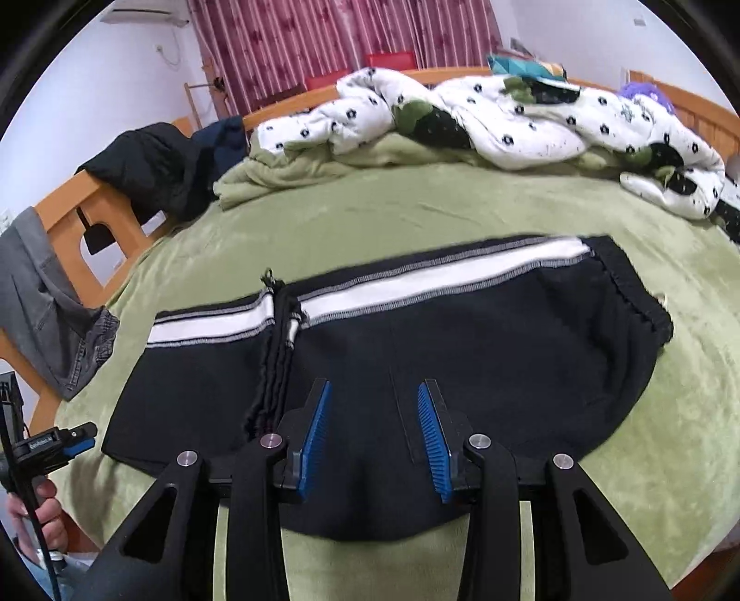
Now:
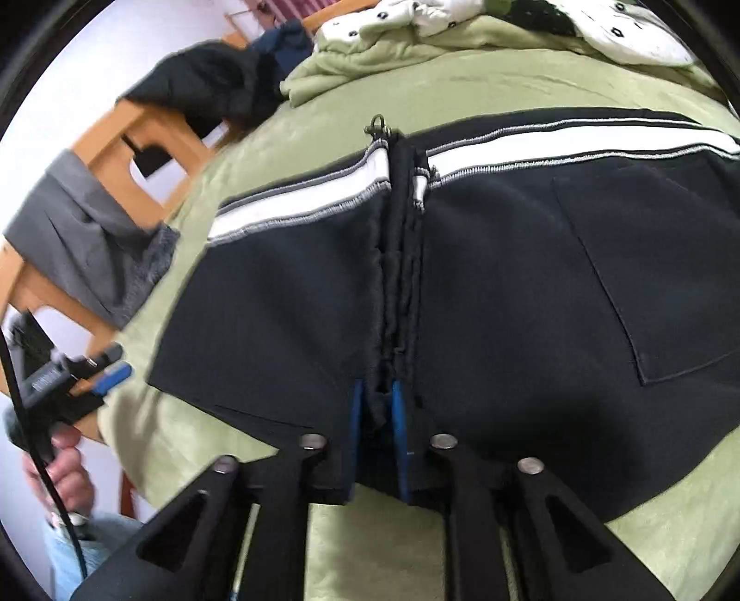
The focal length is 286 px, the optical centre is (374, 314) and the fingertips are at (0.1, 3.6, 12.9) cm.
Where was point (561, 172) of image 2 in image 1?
[397, 313]
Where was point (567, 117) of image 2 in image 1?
[412, 261]
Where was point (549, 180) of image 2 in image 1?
[388, 320]
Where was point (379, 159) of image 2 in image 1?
[268, 301]
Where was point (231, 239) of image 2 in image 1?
[166, 349]
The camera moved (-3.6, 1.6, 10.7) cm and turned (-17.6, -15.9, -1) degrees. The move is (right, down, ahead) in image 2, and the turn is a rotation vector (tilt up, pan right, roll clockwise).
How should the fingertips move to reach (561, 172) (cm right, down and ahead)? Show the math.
Match in image 1: (397, 313)
Lens distortion: too large to triangulate
Depth by eye: about 14.7 cm
Right of the camera: about 12.8 cm
Down from the camera: about -9.8 cm
From the fingertips = (right, down, depth) - fingertips = (12.8, -9.8, 14.7) - (0.1, 3.6, 12.9) = (12.7, -13.4, 1.8) cm
Would closing now pinch that exact spot? no
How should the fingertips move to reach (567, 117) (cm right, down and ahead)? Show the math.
Match in image 1: (412, 261)
Lens distortion: too large to triangulate
Depth by eye: about 15.4 cm
Right of the camera: about 16.1 cm
Down from the camera: about -16.6 cm
From the fingertips = (right, down, depth) - fingertips = (16.1, -16.6, 15.4) - (0.1, 3.6, 12.9) = (16.0, -20.2, 2.5) cm
Would closing now pinch that exact spot? no
